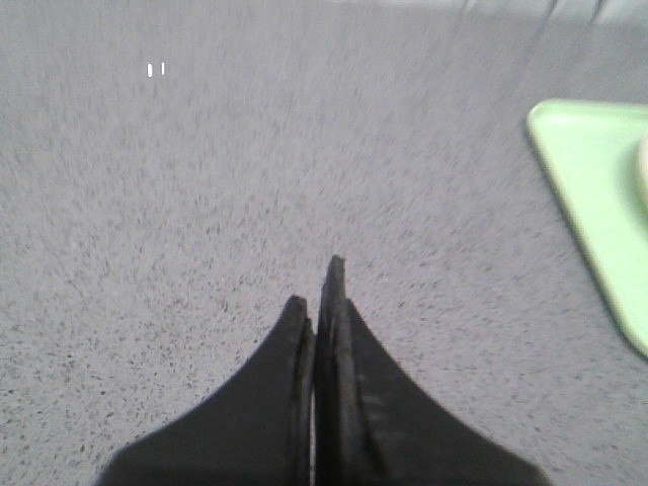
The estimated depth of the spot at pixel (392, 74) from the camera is 508 millimeters.
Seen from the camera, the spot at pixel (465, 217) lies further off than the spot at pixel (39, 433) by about 131 millimeters.
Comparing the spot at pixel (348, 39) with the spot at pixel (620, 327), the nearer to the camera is the spot at pixel (620, 327).
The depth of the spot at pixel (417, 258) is 342 millimeters.
